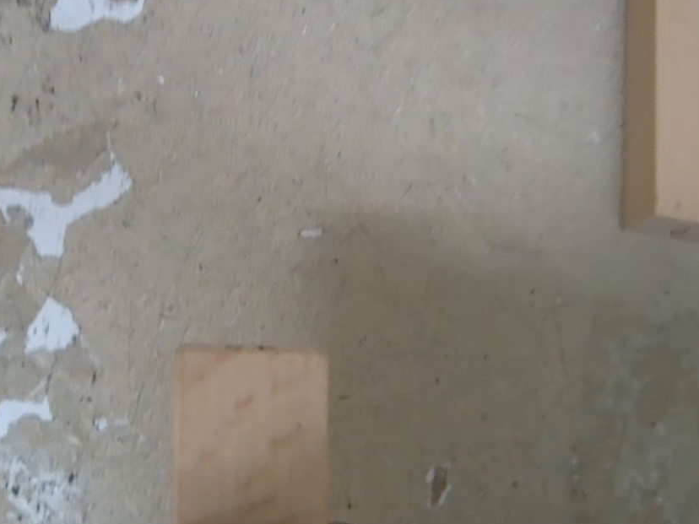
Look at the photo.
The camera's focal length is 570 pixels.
Work out how far the point at (x=563, y=449) is from the camera's viewpoint. 6.5 inches
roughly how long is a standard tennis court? a standard tennis court is about 24 metres (78 feet) long.
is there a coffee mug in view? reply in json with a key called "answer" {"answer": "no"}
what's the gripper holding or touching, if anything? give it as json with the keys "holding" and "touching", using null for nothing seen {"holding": null, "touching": null}
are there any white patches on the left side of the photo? yes, a few
